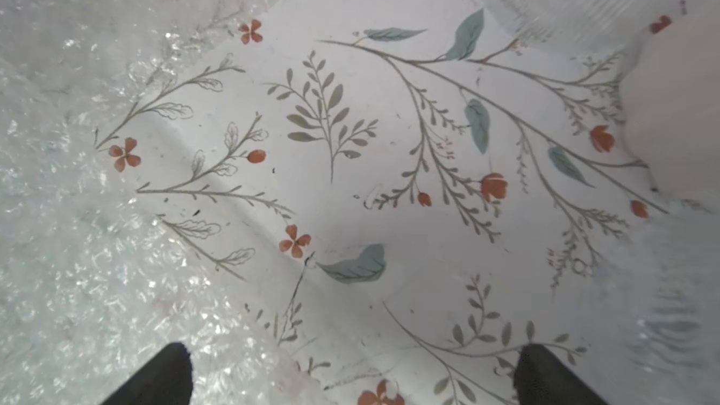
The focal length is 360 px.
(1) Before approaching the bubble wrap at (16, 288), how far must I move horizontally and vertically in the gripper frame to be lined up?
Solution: left: 14.2 centimeters, down: 2.3 centimeters
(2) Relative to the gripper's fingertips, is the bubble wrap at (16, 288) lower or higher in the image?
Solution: higher
